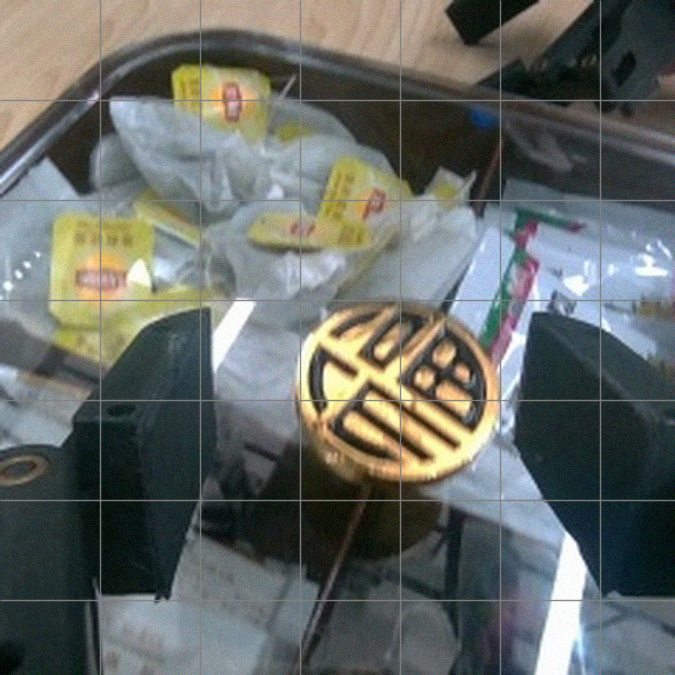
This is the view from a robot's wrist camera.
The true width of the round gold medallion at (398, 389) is 3.2 cm.
